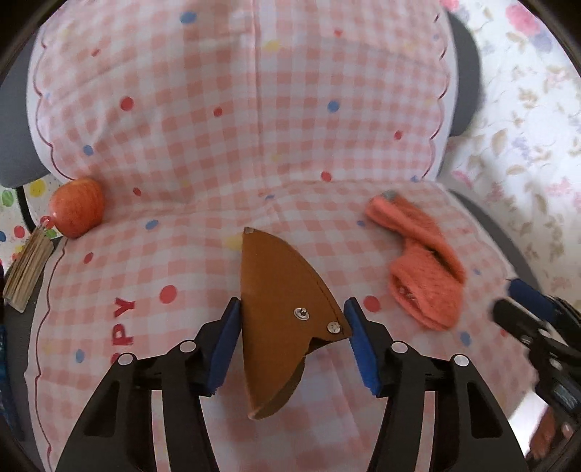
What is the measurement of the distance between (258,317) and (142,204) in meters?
0.236

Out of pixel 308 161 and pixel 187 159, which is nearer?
pixel 187 159

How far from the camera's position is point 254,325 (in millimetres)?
100

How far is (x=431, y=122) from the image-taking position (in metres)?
0.255

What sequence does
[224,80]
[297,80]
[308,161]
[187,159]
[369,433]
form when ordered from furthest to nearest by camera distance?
[308,161]
[187,159]
[297,80]
[224,80]
[369,433]

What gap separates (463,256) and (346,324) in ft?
0.701

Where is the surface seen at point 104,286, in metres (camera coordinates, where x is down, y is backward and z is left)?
(0.034, -0.142, 0.163)

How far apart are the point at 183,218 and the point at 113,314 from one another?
11.4 cm

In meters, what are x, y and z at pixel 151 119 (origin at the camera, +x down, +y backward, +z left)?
(-0.124, -0.160, 0.137)

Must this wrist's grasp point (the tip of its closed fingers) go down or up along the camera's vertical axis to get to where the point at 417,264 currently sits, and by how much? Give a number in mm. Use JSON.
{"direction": "up", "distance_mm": 22}

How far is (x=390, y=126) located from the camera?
0.839ft

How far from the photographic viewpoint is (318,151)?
263mm

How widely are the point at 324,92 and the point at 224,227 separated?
0.181 metres

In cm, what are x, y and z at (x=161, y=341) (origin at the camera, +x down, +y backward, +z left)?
(6.1, -11.8, 8.5)

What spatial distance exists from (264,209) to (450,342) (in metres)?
0.212

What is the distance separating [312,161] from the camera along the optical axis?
27.1cm

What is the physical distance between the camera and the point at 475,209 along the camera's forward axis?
28.5 cm

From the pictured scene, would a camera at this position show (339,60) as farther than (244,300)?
Yes

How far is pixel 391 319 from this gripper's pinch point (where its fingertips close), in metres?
0.080

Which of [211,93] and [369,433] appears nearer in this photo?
[369,433]

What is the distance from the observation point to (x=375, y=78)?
0.655 feet

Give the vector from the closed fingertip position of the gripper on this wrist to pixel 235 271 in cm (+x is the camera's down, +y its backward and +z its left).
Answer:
(-1.7, -3.7, 4.3)

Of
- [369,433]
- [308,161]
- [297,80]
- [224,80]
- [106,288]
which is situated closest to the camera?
[369,433]

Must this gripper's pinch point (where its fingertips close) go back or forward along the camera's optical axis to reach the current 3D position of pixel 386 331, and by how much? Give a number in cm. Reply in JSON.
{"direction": "back", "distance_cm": 4.5}

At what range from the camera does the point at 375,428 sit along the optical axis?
96 millimetres

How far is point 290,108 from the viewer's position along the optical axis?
8.28 inches

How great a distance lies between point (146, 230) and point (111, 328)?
10.3 cm
